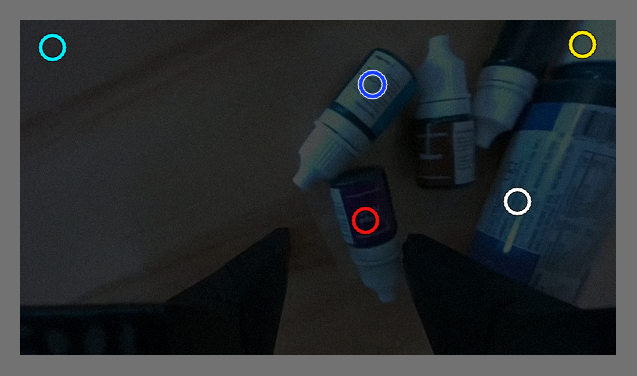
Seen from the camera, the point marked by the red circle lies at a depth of four inches.
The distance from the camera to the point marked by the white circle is four inches.
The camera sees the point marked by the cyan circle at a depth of four inches.
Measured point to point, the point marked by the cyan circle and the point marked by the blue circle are four inches apart.
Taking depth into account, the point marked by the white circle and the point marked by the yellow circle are two inches apart.
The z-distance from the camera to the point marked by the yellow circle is four inches.
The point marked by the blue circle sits four inches from the camera.
